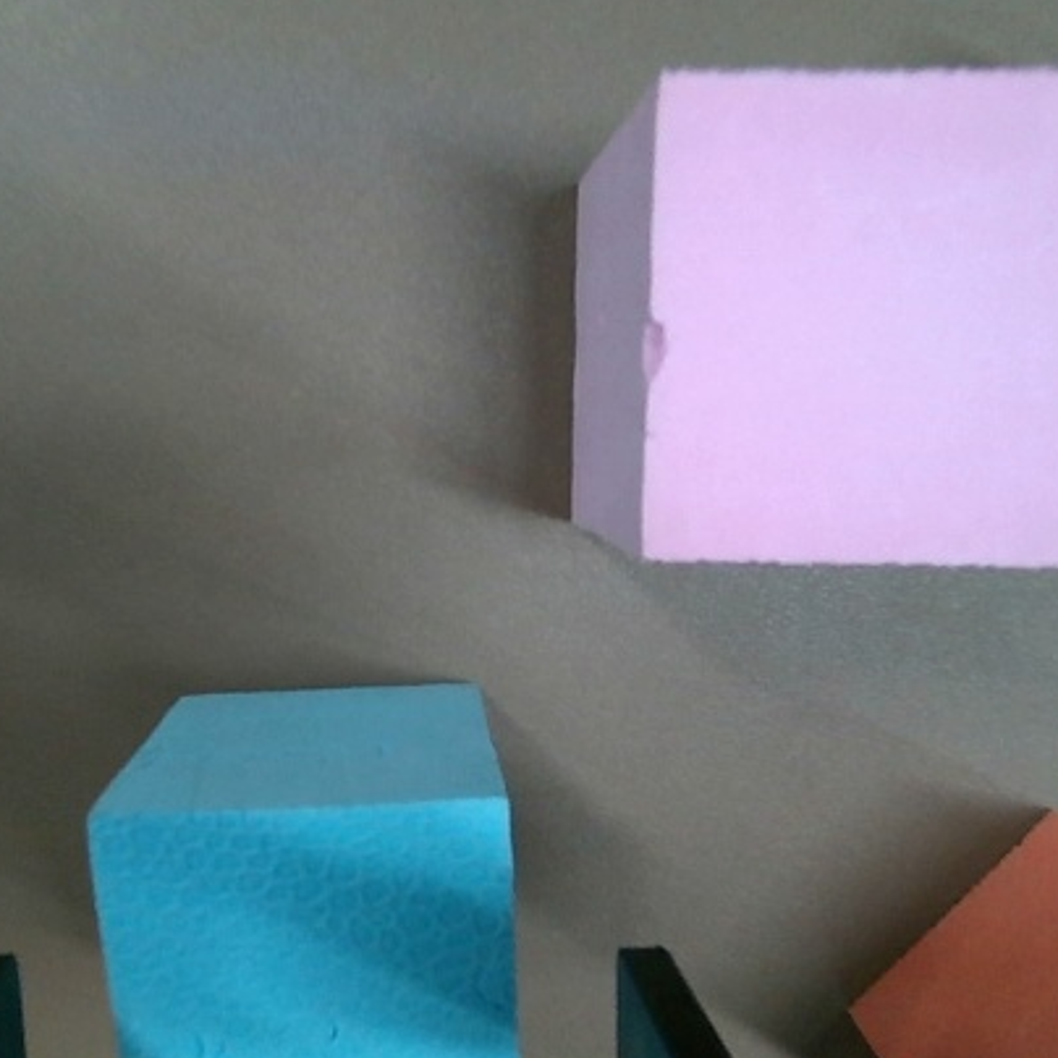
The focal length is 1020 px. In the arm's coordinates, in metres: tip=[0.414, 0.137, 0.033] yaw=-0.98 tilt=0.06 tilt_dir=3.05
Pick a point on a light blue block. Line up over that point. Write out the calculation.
Light blue block: pixel (305, 972)
Where the gripper would land: (321, 964)
Offset right in the image ≈ 0.001 m
Offset up in the image ≈ 0.012 m
Image right, in the arm's axes = (cos(yaw), sin(yaw)) = (cos(-0.98), sin(-0.98)) = (0.557, -0.830)
Image up, in the arm's axes = (-sin(yaw), cos(yaw)) = (0.830, 0.557)
Move = offset right · image right + offset up · image up = 0.001 · (0.557, -0.830) + 0.012 · (0.830, 0.557) = (0.011, 0.006) m
New position = tip + move = (0.414, 0.137) + (0.011, 0.006) = (0.425, 0.143) m
Length of the move = √(0.011² + 0.006²) = 0.013 m
Lined up to begin with (within 0.02 m)? 0.013 < 0.02, so yes
